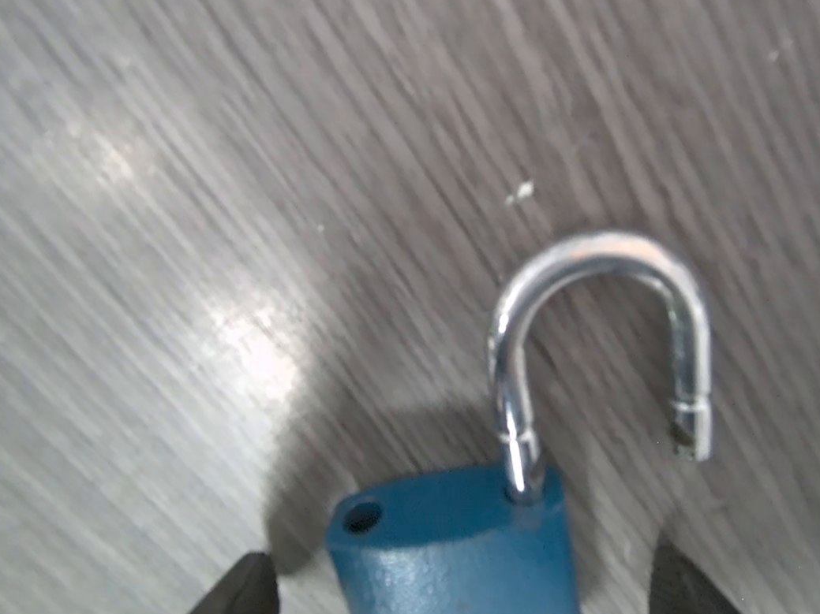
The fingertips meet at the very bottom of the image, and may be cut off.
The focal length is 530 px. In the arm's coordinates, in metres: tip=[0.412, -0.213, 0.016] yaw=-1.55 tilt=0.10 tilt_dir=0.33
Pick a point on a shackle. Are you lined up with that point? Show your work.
Shackle: at (596, 253)
Spot straight below the gripper: (450, 588)
Error right in the picture ≈ 0.021 m
Error up in the picture ≈ 0.059 m
Picture right, in the arm's axes = (cos(yaw), sin(yaw)) = (cos(-1.55), sin(-1.55)) = (0.021, -1.000)
Picture up, in the arm's axes = (-sin(yaw), cos(yaw)) = (1.000, 0.021)
Move = error right × picture right + error up × picture up = 0.021 × (0.021, -1.000) + 0.059 × (1.000, 0.021) = (0.059, -0.020) m
Goal = tip + move = (0.412, -0.213) + (0.059, -0.020) = (0.471, -0.233) m
Length of the move = √(0.059² + (-0.020)²) = 0.062 m
Lined up (within 0.02 m)? 0.062 ≥ 0.02, so no
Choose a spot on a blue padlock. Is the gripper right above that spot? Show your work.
Blue padlock: at (448, 548)
Spot straight below the gripper: (450, 588)
Error right in the picture ≈ 0.000 m
Error up in the picture ≈ 0.019 m
Picture right, in the arm's axes = (cos(yaw), sin(yaw)) = (cos(-1.55), sin(-1.55)) = (0.021, -1.000)
Picture up, in the arm's axes = (-sin(yaw), cos(yaw)) = (1.000, 0.021)
Move = error right × picture right + error up × picture up = 0.000 × (0.021, -1.000) + 0.019 × (1.000, 0.021) = (0.019, 0.000) m
Goal = tip + move = (0.412, -0.213) + (0.019, 0.000) = (0.431, -0.213) m
Length of the move = √(0.019² + 0.000²) = 0.019 m
Lined up (within 0.02 m)? 0.019 < 0.02, so yes
